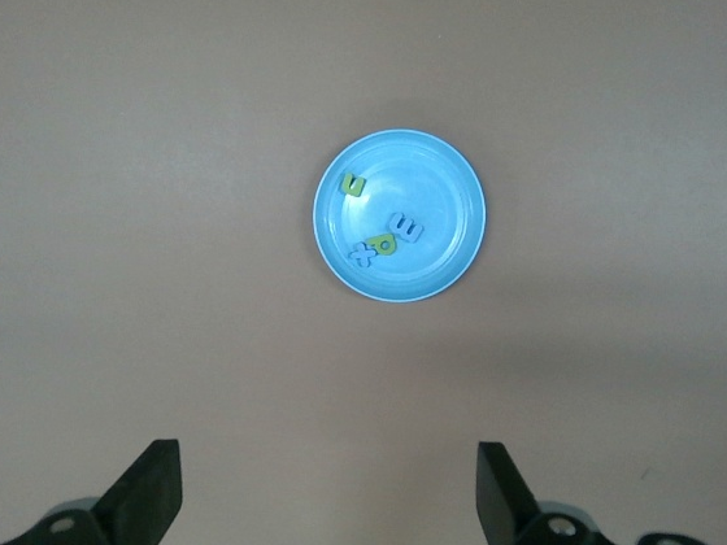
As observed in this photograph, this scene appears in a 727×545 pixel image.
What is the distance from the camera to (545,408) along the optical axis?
63.3 centimetres

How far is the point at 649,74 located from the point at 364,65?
1.091 ft

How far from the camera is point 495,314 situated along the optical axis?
62.1 centimetres

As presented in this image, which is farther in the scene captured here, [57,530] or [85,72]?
[85,72]

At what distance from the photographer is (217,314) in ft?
2.065

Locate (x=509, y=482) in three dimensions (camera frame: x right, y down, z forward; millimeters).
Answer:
(36, 52, 123)

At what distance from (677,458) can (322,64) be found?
2.170 feet

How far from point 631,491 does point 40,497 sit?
78.1cm

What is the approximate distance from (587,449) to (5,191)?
2.627ft

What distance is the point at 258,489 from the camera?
65.5cm

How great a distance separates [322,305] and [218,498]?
298mm

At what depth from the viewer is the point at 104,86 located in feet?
1.970

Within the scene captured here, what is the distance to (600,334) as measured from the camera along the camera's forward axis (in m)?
0.622

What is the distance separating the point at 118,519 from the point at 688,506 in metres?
0.756

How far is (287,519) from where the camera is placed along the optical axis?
2.163 ft

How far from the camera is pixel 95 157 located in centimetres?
61.0

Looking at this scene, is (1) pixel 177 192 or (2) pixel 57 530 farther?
(1) pixel 177 192

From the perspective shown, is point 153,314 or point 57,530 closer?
point 57,530

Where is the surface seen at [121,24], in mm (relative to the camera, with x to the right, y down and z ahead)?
(-286, -294, 592)

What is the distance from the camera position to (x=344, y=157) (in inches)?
23.07

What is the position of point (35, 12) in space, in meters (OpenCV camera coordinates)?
(-0.388, -0.308, 0.593)
